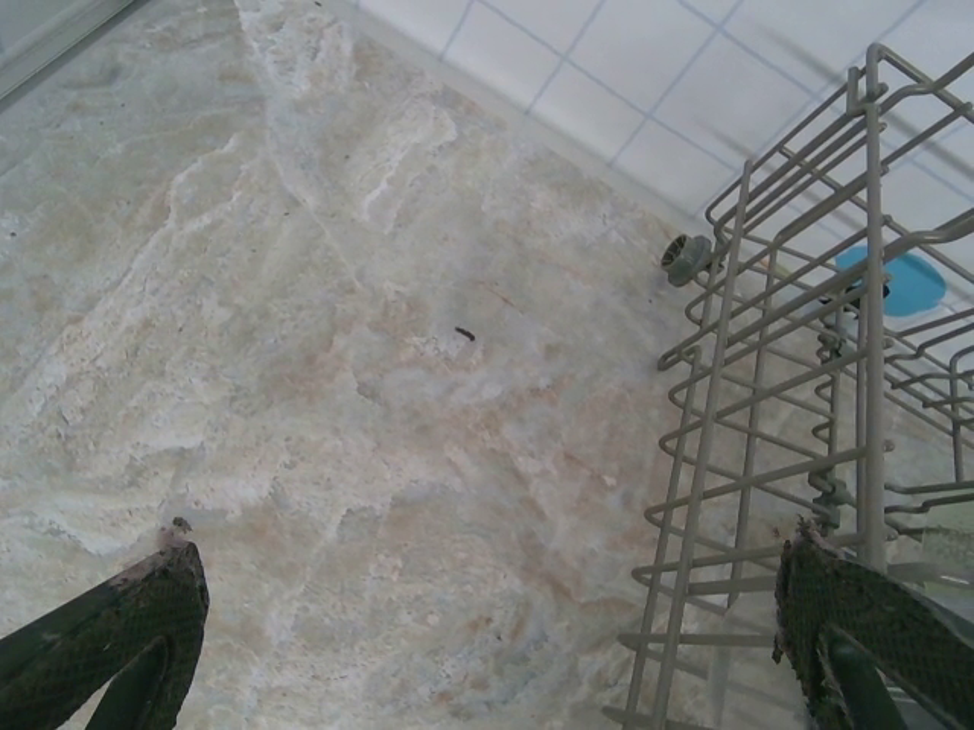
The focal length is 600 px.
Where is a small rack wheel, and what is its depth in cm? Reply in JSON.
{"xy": [685, 257], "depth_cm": 37.5}
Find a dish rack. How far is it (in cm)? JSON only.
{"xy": [776, 447], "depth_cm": 38.5}
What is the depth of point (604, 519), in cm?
31.8
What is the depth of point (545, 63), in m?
0.416
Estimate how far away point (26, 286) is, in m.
0.257
